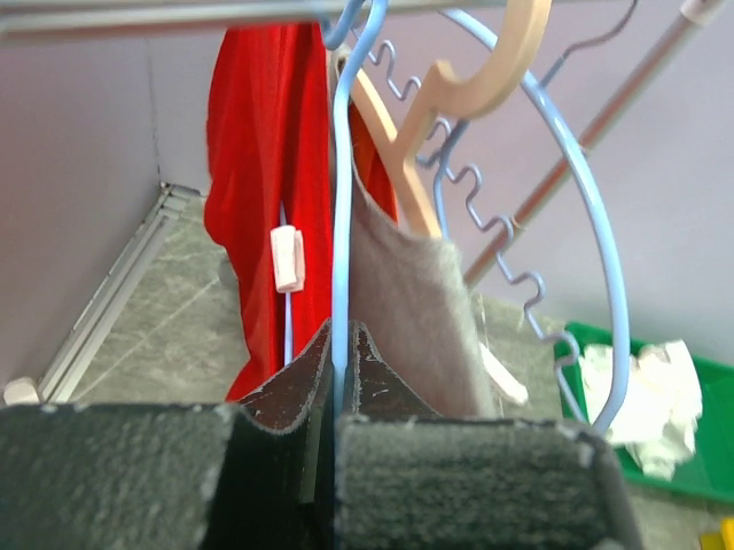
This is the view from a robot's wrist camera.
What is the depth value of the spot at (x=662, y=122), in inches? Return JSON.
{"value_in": 21.1}
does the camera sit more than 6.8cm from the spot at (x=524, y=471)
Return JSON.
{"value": false}
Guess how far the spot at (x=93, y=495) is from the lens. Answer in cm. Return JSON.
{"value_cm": 3.0}
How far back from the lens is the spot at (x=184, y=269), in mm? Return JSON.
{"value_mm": 674}
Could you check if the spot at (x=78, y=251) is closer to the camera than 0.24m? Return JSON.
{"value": false}
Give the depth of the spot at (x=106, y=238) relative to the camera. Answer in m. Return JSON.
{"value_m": 0.625}
